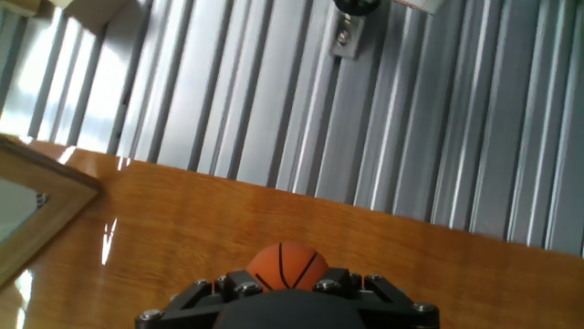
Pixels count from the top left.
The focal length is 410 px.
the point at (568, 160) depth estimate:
41 cm
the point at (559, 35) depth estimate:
42 cm
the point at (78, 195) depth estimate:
37 cm
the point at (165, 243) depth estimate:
39 cm
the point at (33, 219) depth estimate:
36 cm
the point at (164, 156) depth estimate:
40 cm
